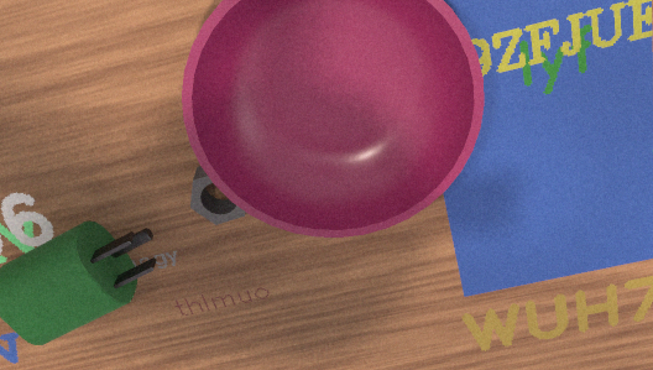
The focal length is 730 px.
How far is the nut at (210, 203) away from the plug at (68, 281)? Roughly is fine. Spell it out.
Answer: Six centimetres
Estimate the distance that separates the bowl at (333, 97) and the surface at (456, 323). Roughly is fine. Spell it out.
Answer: Eleven centimetres
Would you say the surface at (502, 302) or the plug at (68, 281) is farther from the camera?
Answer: The surface at (502, 302)
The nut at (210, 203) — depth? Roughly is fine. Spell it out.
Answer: Twenty-six centimetres
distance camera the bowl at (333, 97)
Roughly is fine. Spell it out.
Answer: Twenty-four centimetres
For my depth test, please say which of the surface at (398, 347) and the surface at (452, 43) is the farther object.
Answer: The surface at (398, 347)
